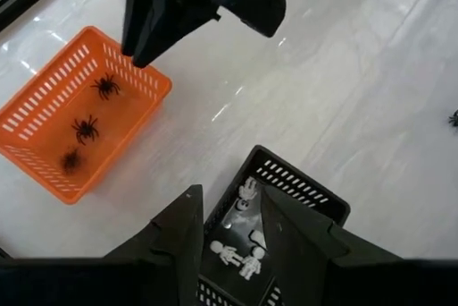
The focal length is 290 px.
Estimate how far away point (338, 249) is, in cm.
6.1
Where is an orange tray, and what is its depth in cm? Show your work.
Location: (29, 131)
Opposite edges: (35, 77), (124, 148)
Size in pixels = √((124 − 35)² + (148 − 77)²) = 114 px
Physical size ≈ 11.4 cm
Depth = focal length × physical size ÷ size in pixels = 290 × 11.4 ÷ 114 = 29.0 cm
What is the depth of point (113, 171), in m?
0.320
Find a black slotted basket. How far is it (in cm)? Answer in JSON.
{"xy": [264, 166], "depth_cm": 30.4}
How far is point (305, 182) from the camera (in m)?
0.285
